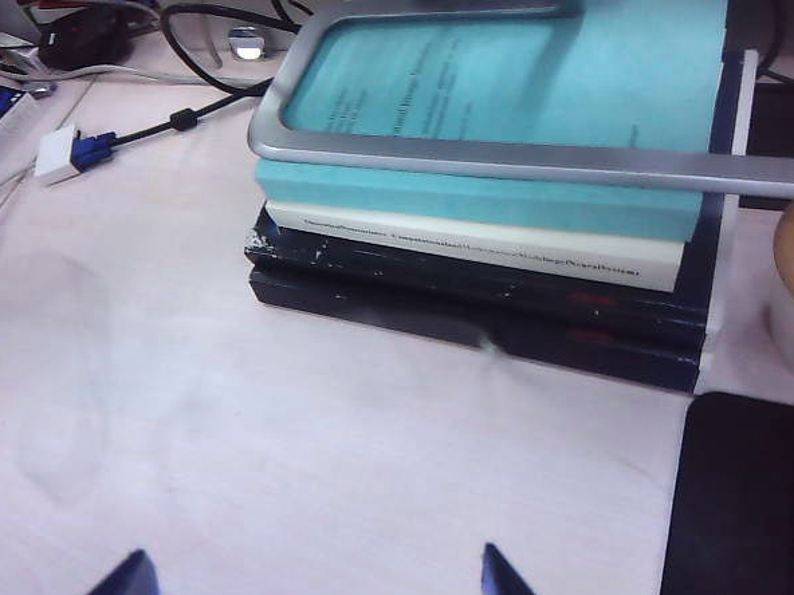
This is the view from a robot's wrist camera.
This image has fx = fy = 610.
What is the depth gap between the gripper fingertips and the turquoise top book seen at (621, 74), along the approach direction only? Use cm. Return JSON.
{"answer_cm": 30.2}

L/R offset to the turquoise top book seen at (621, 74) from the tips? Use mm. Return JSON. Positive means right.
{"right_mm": 136}

